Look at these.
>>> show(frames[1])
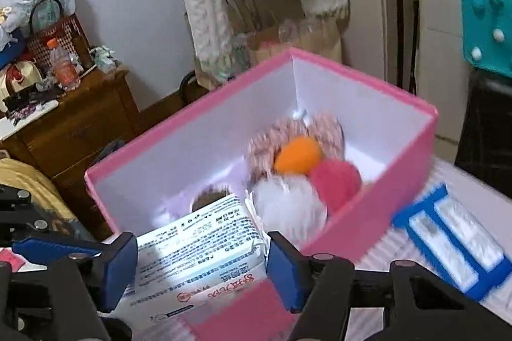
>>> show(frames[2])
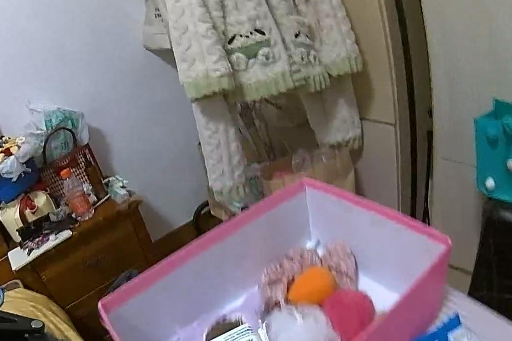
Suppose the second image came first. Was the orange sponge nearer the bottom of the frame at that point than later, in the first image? Yes.
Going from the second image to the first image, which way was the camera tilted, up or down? Down.
